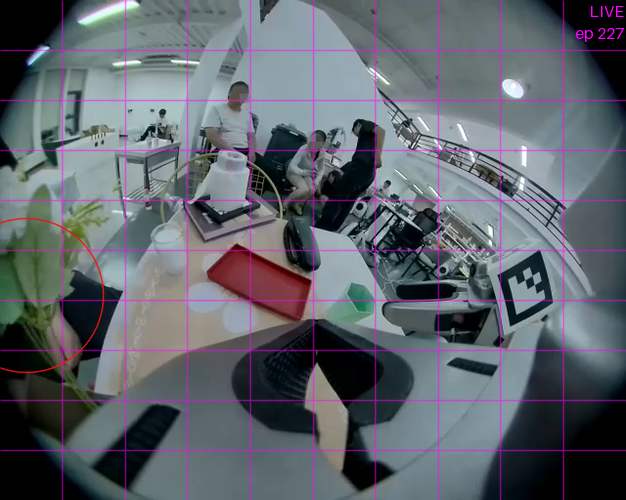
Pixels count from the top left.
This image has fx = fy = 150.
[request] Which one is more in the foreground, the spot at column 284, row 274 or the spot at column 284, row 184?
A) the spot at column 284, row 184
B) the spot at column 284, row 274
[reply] B
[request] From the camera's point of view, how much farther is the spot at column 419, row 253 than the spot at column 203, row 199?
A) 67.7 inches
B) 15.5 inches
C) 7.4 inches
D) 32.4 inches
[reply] A
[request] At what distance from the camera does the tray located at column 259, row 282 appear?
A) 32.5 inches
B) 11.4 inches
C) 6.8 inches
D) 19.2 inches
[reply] B
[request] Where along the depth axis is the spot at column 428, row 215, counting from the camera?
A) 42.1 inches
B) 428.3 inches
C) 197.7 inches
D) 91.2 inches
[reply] D
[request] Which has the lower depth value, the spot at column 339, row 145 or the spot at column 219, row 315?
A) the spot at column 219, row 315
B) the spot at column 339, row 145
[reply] A
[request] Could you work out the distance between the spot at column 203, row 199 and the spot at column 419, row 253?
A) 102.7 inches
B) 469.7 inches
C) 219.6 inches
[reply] A
